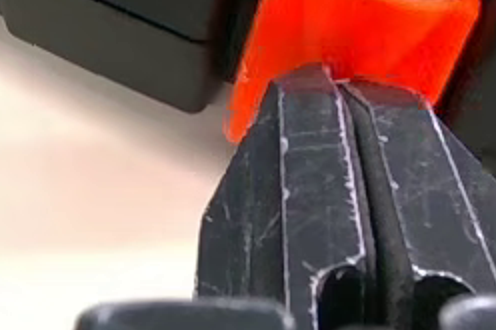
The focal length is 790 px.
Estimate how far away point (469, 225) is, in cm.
6.5
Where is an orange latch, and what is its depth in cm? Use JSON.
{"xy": [353, 15], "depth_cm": 9.4}
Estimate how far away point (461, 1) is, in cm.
9.9
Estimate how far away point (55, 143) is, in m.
0.147
